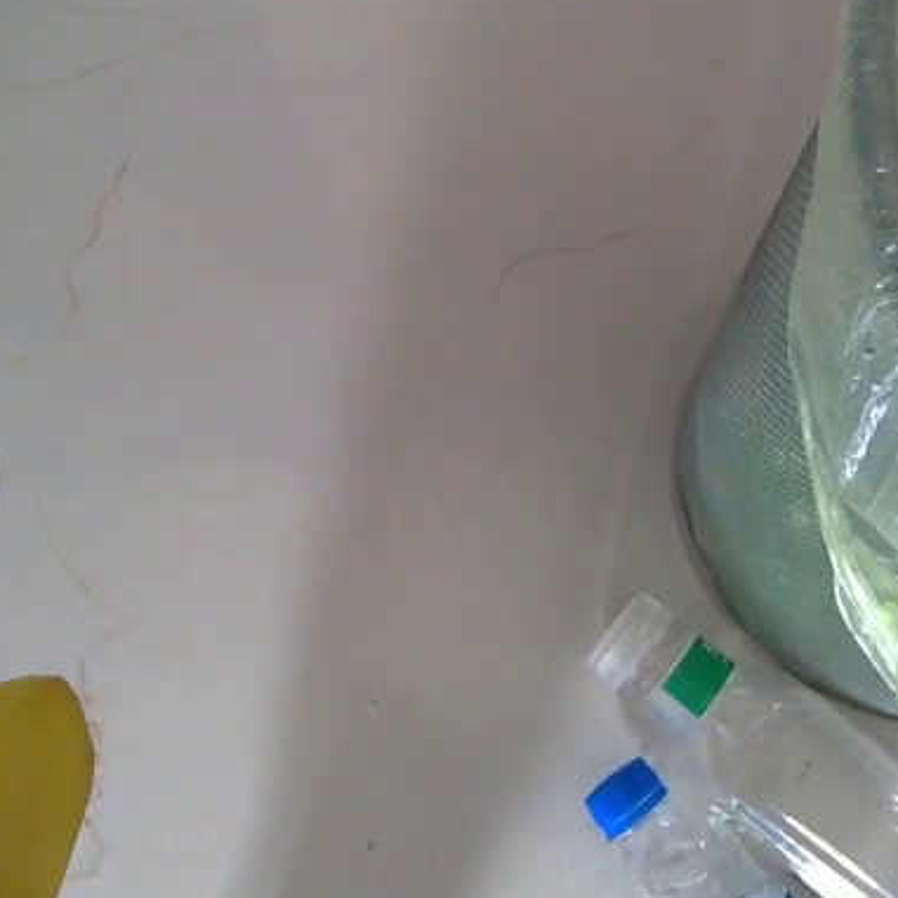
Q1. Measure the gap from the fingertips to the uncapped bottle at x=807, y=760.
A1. ~31 cm

